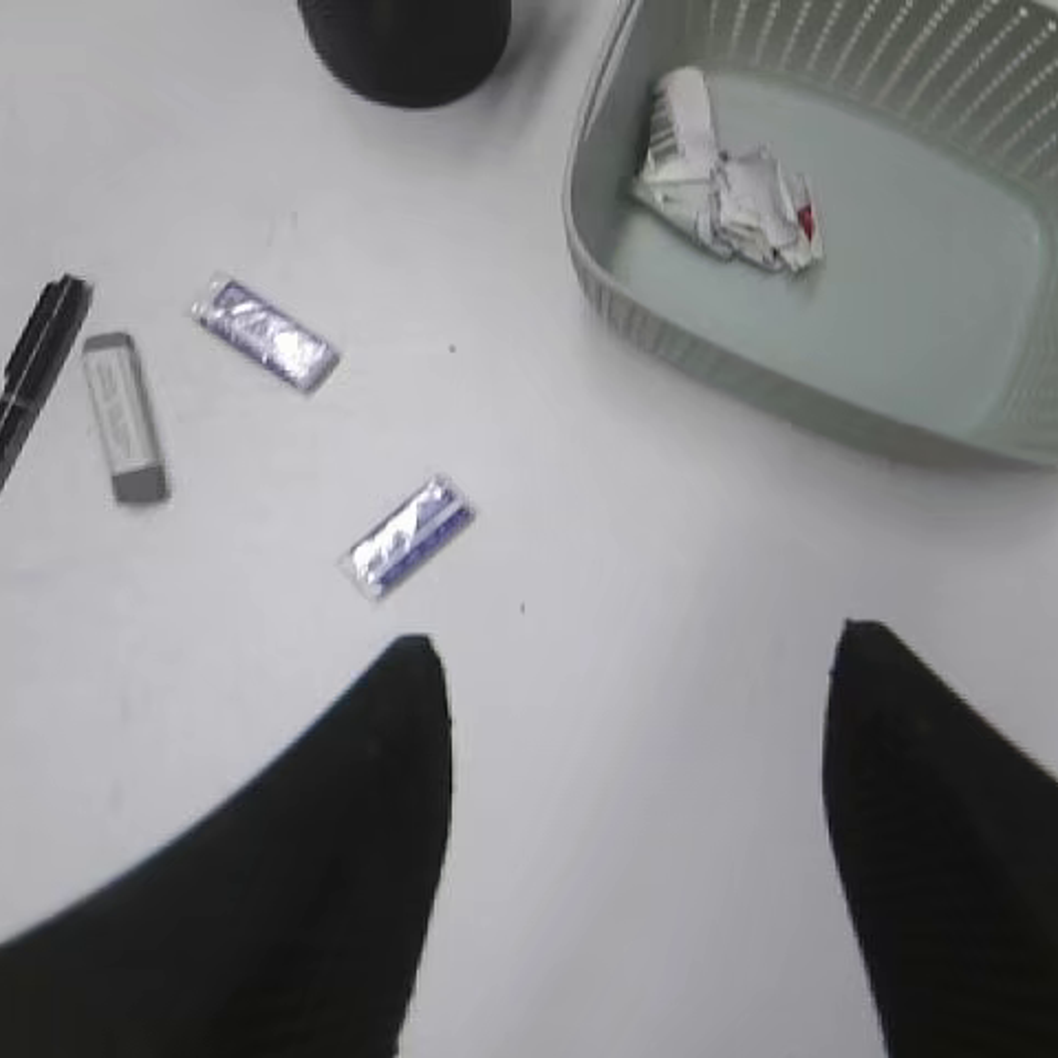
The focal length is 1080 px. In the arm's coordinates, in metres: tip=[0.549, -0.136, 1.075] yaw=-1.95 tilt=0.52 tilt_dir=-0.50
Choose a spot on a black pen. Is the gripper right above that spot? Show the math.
Black pen: pixel (60, 314)
Spot straight below the gripper: (577, 620)
Offset right in the image ≈ -0.182 m
Offset up in the image ≈ 0.111 m
Image right, in the arm's axes = (cos(yaw), sin(yaw)) = (cos(-1.95), sin(-1.95)) = (-0.370, -0.929)
Image up, in the arm's axes = (-sin(yaw), cos(yaw)) = (0.929, -0.370)
Move = offset right × image right + offset up × image up = -0.182 × (-0.370, -0.929) + 0.111 × (0.929, -0.370) = (0.170, 0.128) m
Target = tip + move = (0.549, -0.136) + (0.170, 0.128) = (0.719, -0.008) m
Distance to move = √(0.170² + 0.128²) = 0.213 m
Lined up (within 0.02 m)? 0.213 ≥ 0.02, so no
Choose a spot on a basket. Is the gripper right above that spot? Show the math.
Basket: pixel (1019, 181)
Spot straight below the gripper: (577, 620)
Offset right in the image ≈ 0.179 m
Offset up in the image ≈ 0.175 m
Image right, in the arm's axes = (cos(yaw), sin(yaw)) = (cos(-1.95), sin(-1.95)) = (-0.370, -0.929)
Image up, in the arm's axes = (-sin(yaw), cos(yaw)) = (0.929, -0.370)
Move = offset right × image right + offset up × image up = 0.179 × (-0.370, -0.929) + 0.175 × (0.929, -0.370) = (0.096, -0.231) m
Target = tip + move = (0.549, -0.136) + (0.096, -0.231) = (0.645, -0.367) m
Distance to move = √(0.096² + (-0.231)²) = 0.250 m
Lined up (within 0.02 m)? 0.250 ≥ 0.02, so no
